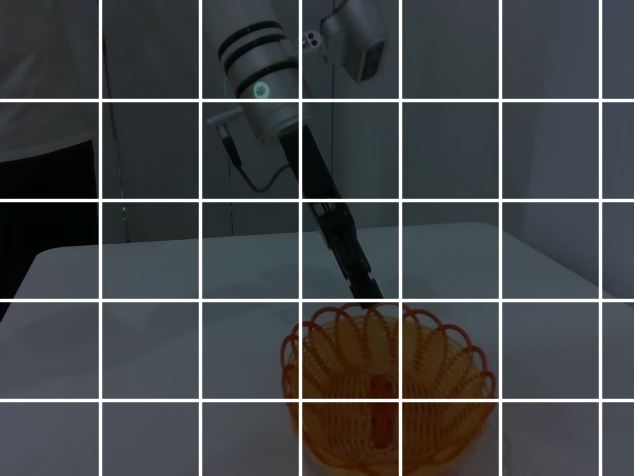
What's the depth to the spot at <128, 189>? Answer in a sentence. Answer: The range from the camera to the spot at <128, 189> is 1.781m.
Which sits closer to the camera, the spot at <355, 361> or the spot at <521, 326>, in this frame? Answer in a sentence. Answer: Of the spot at <355, 361> and the spot at <521, 326>, the one in front from the camera's view is the spot at <355, 361>.
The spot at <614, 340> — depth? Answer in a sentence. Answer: The spot at <614, 340> has a depth from the camera of 0.550m.
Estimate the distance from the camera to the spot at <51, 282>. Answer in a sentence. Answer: The distance between the camera and the spot at <51, 282> comes out to 0.617m.
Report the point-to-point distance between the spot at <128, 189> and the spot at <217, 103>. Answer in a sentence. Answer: A straight line from the spot at <128, 189> to the spot at <217, 103> would be 0.366m long.
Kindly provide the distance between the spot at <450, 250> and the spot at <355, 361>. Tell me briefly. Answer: Straight-line distance, the spot at <450, 250> to the spot at <355, 361>: 0.331m.
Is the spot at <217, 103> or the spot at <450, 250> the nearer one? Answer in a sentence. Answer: Checking the spot at <217, 103> against the spot at <450, 250>, the one with less depth is the spot at <450, 250>.
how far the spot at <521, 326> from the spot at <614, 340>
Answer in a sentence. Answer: The spot at <521, 326> and the spot at <614, 340> sit about 0.080m from each other.
